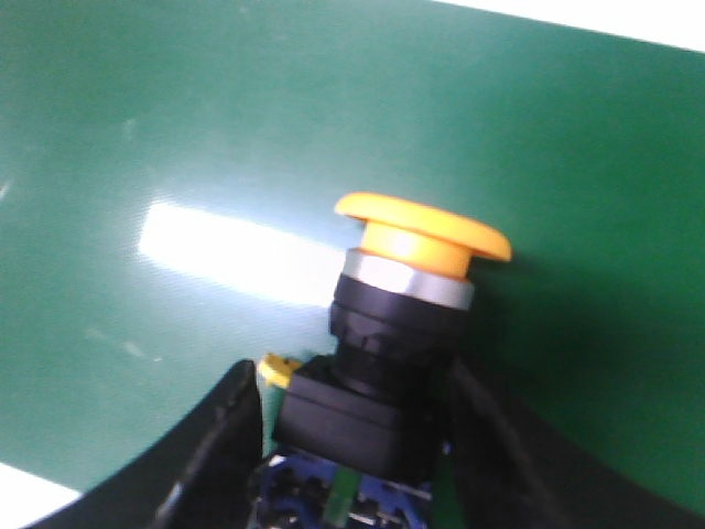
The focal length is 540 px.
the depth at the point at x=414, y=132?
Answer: 14.3 cm
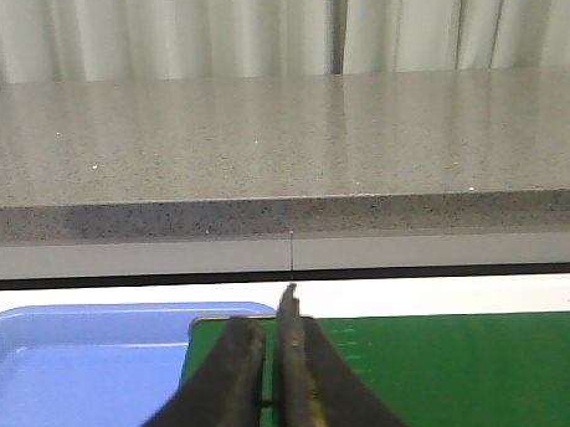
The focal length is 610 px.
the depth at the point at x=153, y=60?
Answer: 112.8 cm
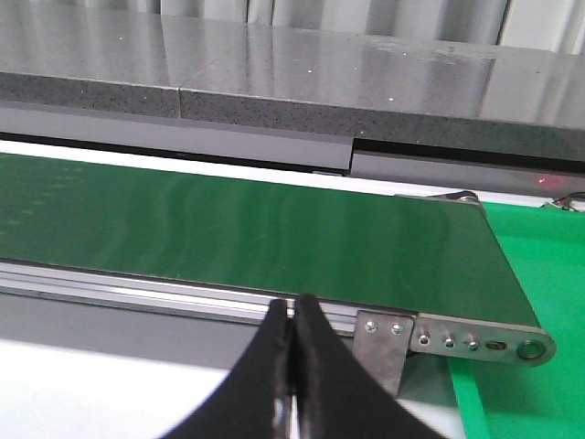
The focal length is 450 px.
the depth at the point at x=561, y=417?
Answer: 29.6 cm
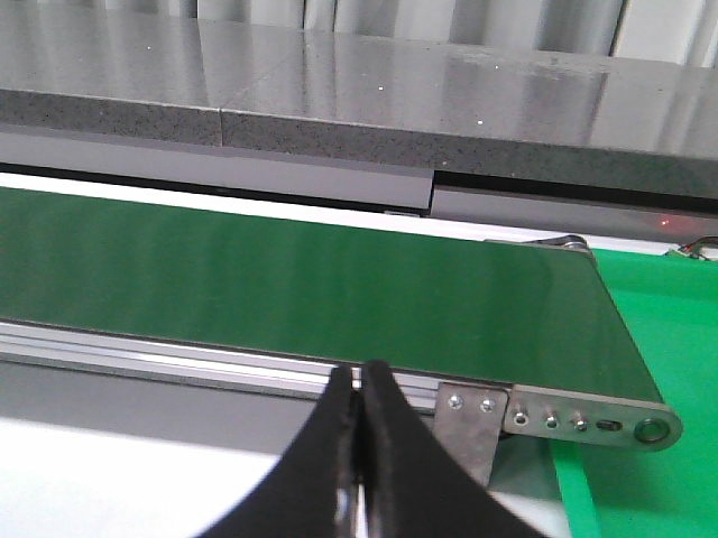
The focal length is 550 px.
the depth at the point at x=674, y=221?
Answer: 57.6 cm
